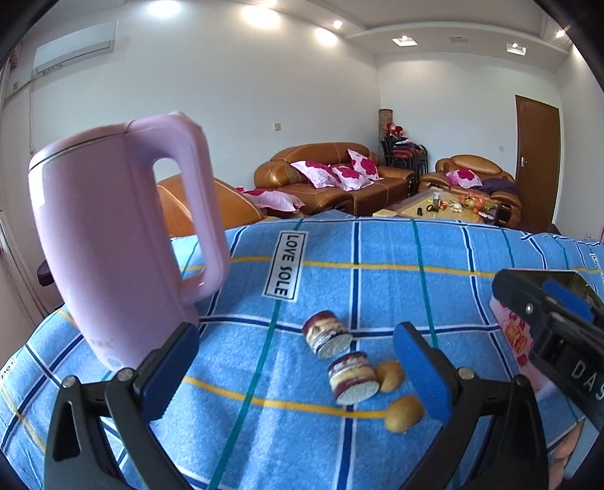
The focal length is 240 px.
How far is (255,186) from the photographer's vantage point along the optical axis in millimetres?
2376

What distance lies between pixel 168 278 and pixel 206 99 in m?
2.241

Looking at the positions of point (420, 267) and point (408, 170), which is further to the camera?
point (408, 170)

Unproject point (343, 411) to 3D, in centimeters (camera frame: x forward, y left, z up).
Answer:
(13.4, -3.1, -11.8)

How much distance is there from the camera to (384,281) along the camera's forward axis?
0.773 ft

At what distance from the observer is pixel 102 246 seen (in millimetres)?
122

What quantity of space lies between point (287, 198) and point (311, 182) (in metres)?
0.909

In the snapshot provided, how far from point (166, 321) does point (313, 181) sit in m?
1.993

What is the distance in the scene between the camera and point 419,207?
1519 mm

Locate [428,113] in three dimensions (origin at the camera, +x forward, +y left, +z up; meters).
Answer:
(3.153, -2.196, 2.304)

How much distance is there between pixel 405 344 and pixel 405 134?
4.421m

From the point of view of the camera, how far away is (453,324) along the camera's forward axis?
0.189 meters

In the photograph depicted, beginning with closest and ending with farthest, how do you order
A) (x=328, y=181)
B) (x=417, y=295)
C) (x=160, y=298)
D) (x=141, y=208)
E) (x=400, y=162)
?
(x=141, y=208)
(x=160, y=298)
(x=417, y=295)
(x=328, y=181)
(x=400, y=162)

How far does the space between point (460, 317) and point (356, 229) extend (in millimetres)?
164

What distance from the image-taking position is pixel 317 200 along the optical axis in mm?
1827

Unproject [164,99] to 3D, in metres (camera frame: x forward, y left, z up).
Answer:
(1.478, 1.172, 1.285)

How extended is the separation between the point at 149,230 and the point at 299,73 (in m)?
3.067

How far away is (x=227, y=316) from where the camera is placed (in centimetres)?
22.5

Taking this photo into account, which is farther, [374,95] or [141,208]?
[374,95]

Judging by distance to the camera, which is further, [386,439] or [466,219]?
[466,219]

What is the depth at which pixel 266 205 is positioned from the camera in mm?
1285

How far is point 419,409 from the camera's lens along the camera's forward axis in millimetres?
110

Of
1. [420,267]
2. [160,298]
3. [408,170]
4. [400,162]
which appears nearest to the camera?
[160,298]
